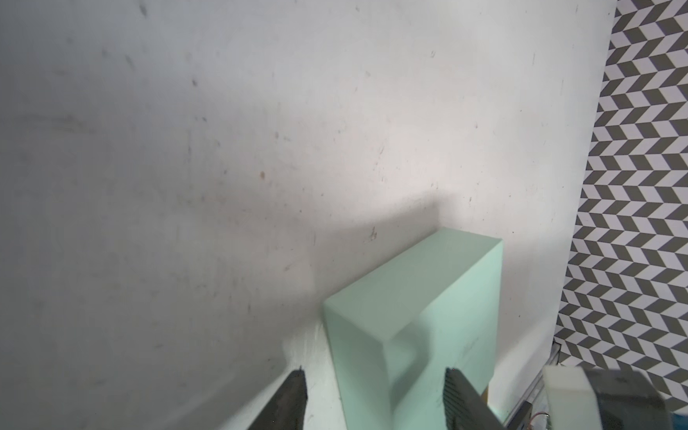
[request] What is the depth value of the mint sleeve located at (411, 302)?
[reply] 9.2 centimetres.
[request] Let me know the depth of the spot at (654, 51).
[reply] 42.0 centimetres.
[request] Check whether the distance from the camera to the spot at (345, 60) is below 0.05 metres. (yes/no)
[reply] No.
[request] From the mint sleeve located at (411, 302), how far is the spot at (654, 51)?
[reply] 65.6 centimetres.
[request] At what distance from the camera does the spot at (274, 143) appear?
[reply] 8.7 centimetres.
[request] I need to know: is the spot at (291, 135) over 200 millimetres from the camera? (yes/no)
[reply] No.
